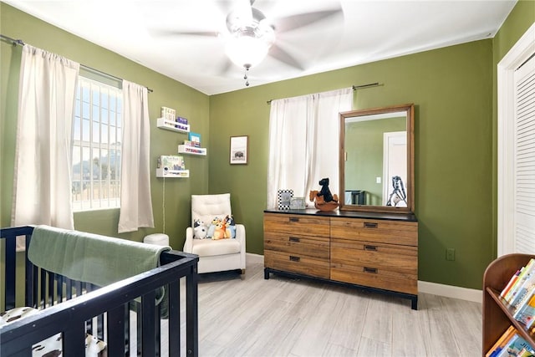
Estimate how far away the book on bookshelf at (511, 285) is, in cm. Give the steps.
Edge pixels: (521, 268), (501, 298)
Real span ≈ 19.1 cm
Span in the image = √((521 − 501)² + (298 − 268)²) = 36 px
Focal length ≈ 240 px
Depth = focal length × real span / span in the image = 240 × 19.1 / 36 = 127.3 cm
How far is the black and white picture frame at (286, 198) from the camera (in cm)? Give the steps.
Edge pixels: (285, 189), (285, 210)
Real span ≈ 26.1 cm
Span in the image = 210 − 189 = 21 px
Depth = focal length × real span / span in the image = 240 × 26.1 / 21 = 298.3 cm
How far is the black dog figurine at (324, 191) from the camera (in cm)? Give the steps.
Edge pixels: (321, 178), (327, 202)
Real span ≈ 29.1 cm
Span in the image = √((327 − 321)² + (202 − 178)²) = 25 px
Depth = focal length × real span / span in the image = 240 × 29.1 / 25 = 279.4 cm
